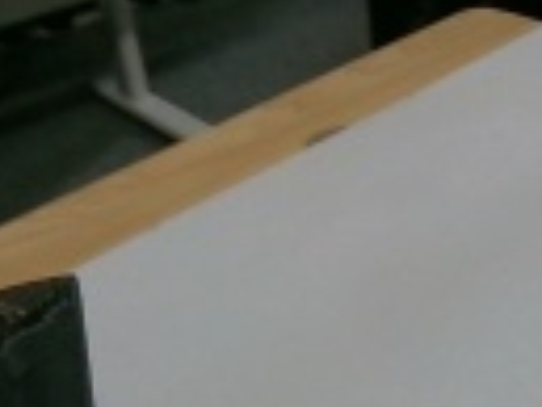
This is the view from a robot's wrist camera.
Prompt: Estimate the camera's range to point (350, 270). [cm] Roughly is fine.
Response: 44 centimeters.

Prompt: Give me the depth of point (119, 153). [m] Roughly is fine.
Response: 1.89 meters.

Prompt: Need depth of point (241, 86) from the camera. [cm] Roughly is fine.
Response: 209 centimeters.

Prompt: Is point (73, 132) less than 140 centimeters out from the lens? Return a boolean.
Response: False

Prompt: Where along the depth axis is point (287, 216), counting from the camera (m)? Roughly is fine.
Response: 0.49 meters.

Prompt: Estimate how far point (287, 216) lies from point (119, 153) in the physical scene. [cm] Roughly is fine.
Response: 143 centimeters.

